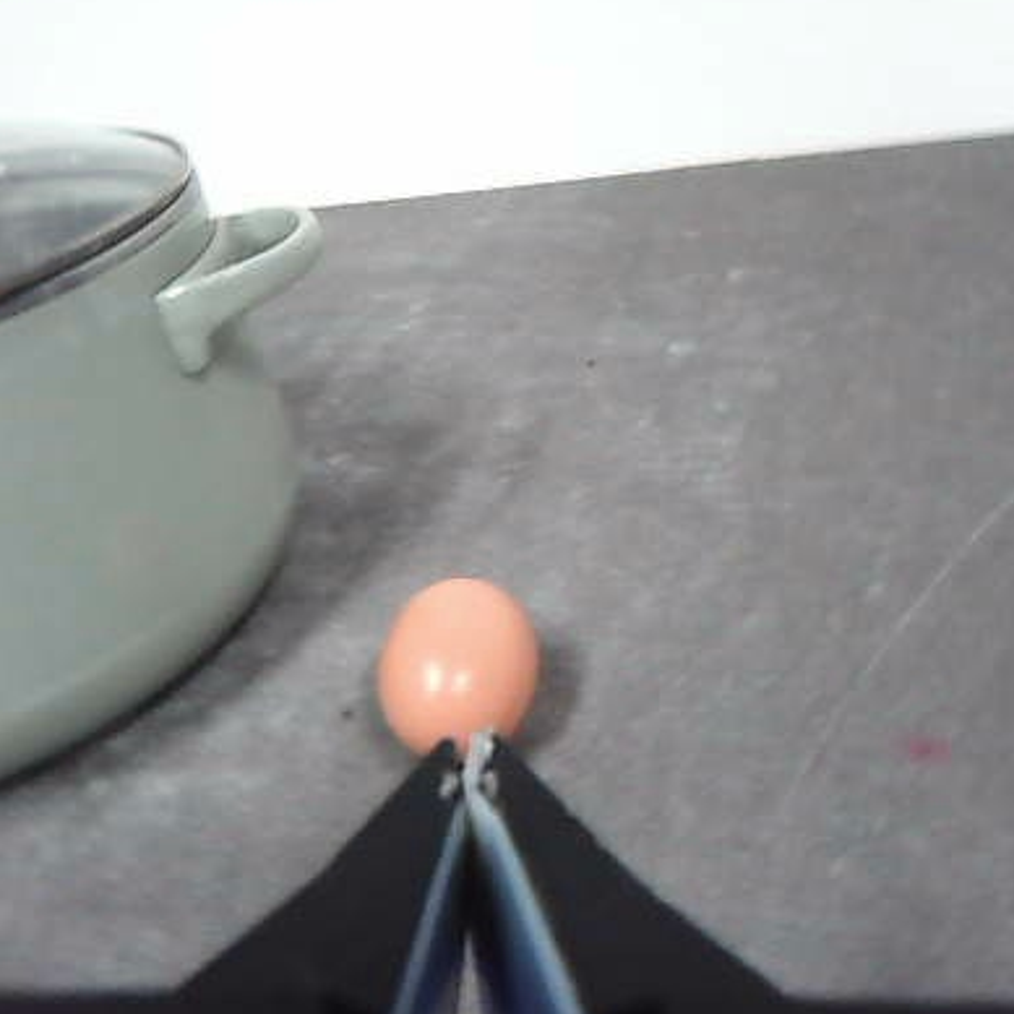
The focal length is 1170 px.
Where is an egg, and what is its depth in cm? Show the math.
Position in the image: (460, 655)
Edges: (379, 666), (538, 666)
Apparent size = 538 − 379 = 159 px
Actual size ≈ 4.3 cm
Depth = focal length × actual size / apparent size = 1170 × 4.3 / 159 = 31.6 cm
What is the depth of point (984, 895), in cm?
25.5
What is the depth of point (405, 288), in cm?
65.3
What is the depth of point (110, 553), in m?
0.32
